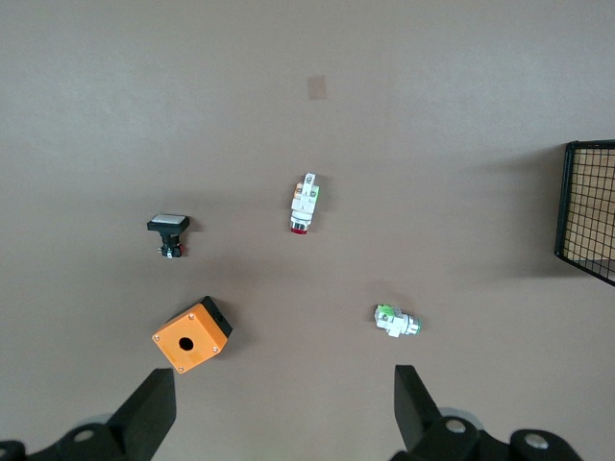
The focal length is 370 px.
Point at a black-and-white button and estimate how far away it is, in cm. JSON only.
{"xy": [168, 234], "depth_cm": 52.9}
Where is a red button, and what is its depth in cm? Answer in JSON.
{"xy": [304, 202], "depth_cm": 49.5}
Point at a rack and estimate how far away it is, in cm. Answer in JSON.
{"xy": [587, 214], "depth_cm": 47.1}
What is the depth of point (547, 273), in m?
0.53
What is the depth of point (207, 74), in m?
0.50
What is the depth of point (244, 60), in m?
0.49
